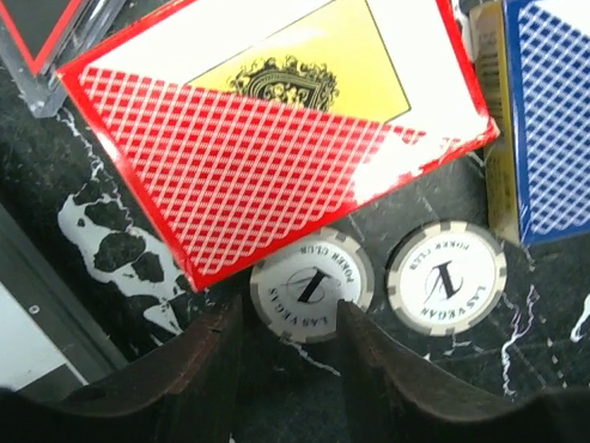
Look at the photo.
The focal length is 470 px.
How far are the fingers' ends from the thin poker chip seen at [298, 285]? ~0.9 cm
